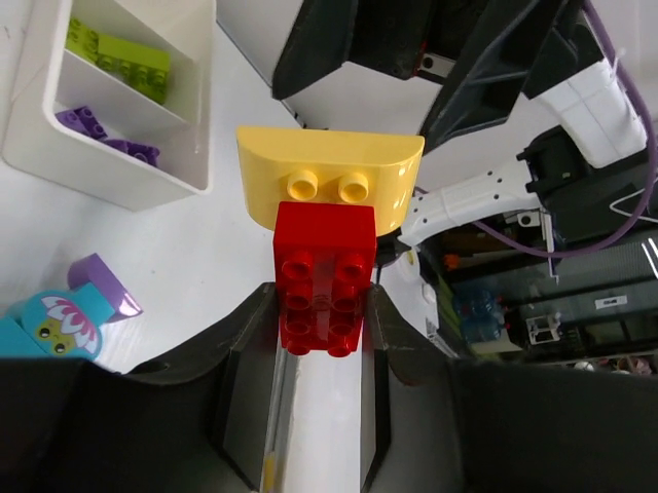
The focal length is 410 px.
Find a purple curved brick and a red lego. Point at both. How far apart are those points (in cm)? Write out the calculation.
Purple curved brick: at (89, 269), depth ≈ 31.6 cm
Red lego: at (325, 241), depth ≈ 12.2 cm
Offset in the image plane ≈ 18.8 cm
Depth offset = 31.6 - 12.2 = 19.4 cm
Distance = √(offset in the image plane² + depth offset²) = √(18.8² + 19.4²) = 27.0 cm
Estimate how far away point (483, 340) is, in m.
4.262
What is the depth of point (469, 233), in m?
4.306
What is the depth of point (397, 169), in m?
0.128
